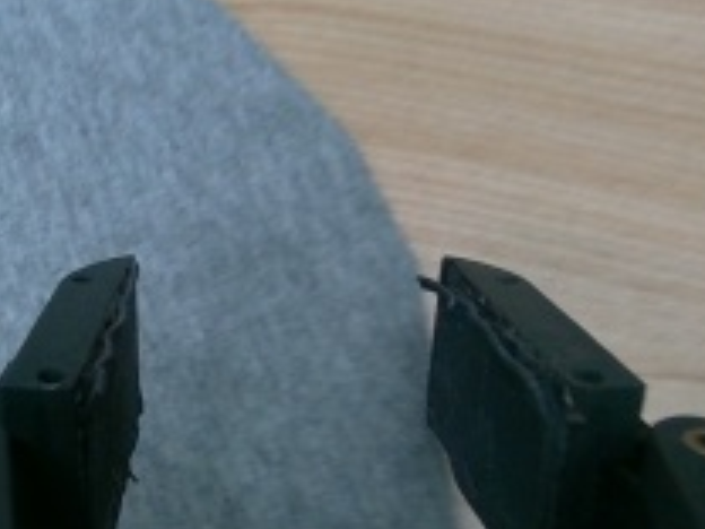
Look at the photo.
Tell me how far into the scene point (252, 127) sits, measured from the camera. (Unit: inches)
5.3
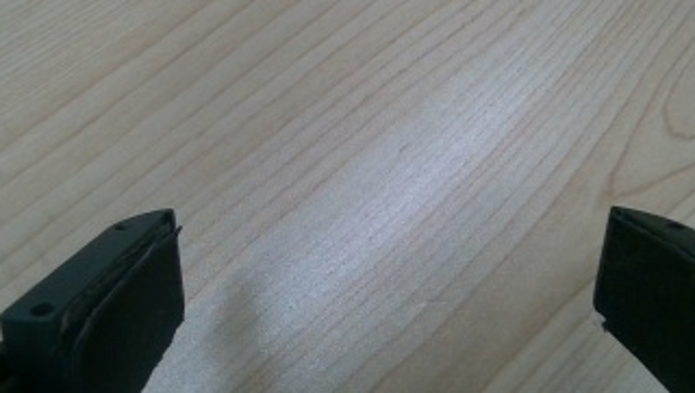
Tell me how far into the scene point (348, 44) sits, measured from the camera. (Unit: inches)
5.9
